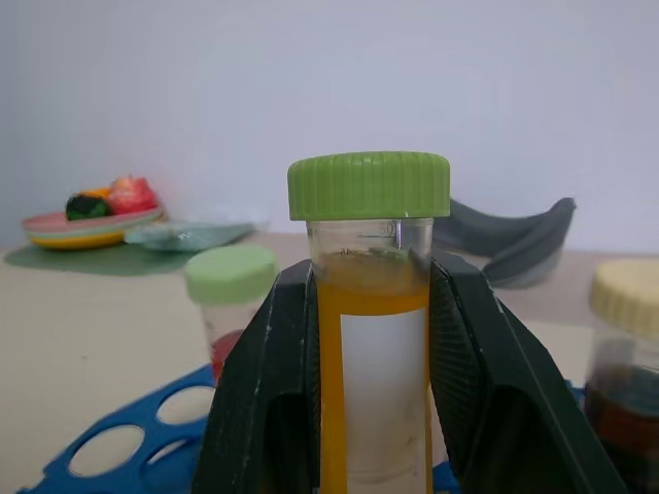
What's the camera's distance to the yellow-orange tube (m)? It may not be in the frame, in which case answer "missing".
0.078 meters
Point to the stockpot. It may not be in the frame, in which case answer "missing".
missing
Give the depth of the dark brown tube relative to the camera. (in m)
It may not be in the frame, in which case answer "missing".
0.126 meters
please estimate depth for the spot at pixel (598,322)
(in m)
0.131 meters
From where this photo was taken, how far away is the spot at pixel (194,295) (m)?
0.148 meters
